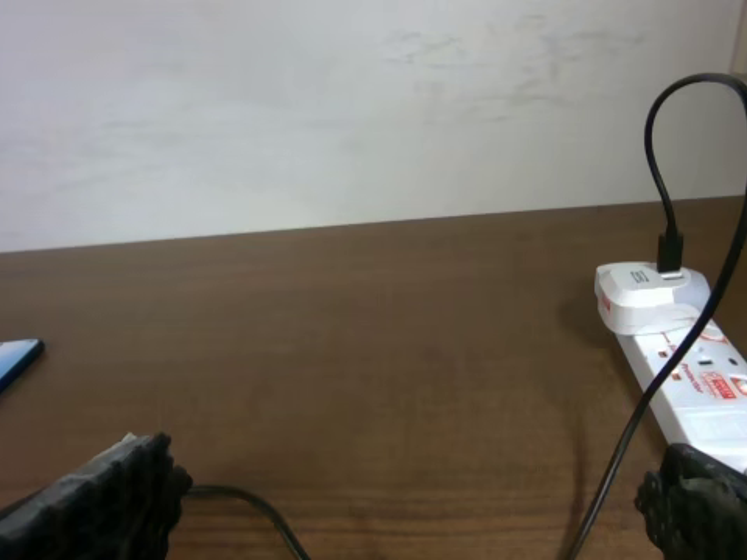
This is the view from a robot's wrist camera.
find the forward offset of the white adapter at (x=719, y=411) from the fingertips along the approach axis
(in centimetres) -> 15.4 cm
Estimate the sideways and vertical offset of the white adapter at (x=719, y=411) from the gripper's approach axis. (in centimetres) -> 16.8 cm to the right / 11.4 cm down
